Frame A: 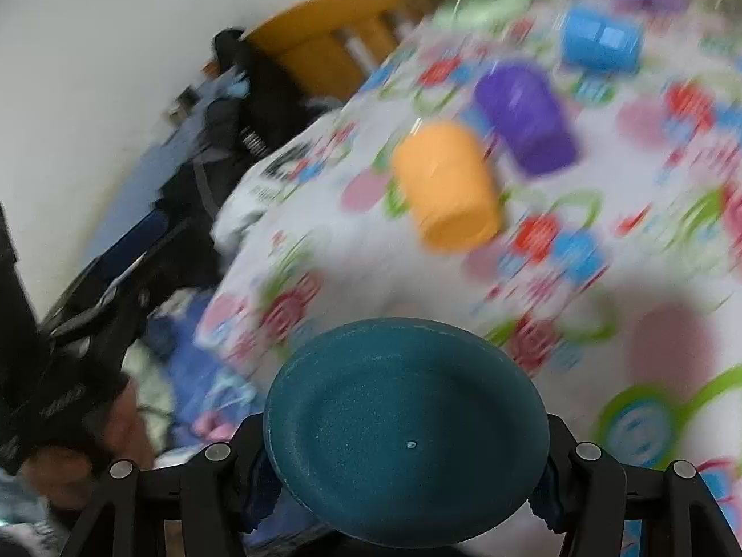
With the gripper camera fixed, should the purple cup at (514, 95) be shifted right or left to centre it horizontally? left
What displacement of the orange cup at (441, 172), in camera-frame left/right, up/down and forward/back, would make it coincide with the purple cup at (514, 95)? right 5.3 cm, up 6.2 cm and back 0.1 cm
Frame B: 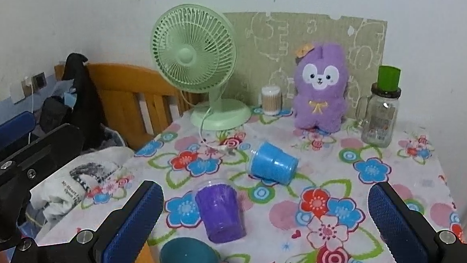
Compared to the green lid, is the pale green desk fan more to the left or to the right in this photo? left
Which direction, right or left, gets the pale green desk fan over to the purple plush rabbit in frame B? right
